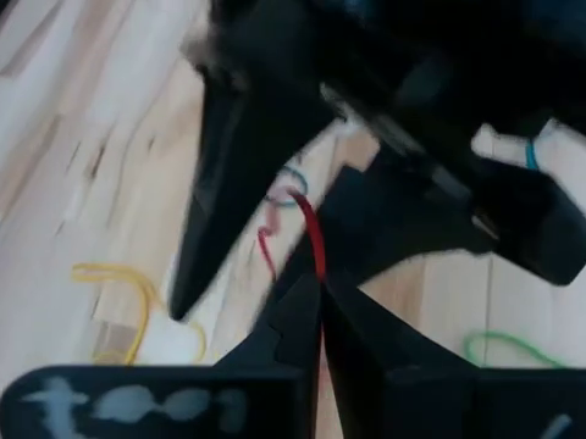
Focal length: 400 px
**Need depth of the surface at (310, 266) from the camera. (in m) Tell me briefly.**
The depth of the surface at (310, 266) is 0.130 m.

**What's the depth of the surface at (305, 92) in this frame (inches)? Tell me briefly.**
The camera is separated from the surface at (305, 92) by 3.6 in.

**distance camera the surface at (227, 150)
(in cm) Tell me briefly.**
From the viewpoint of this photo, the surface at (227, 150) is 9.6 cm away.

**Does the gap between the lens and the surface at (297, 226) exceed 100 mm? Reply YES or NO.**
YES

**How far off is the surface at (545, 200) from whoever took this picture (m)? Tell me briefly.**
The distance from the camera to the surface at (545, 200) is 0.124 m.

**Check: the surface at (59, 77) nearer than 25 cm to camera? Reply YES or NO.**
NO

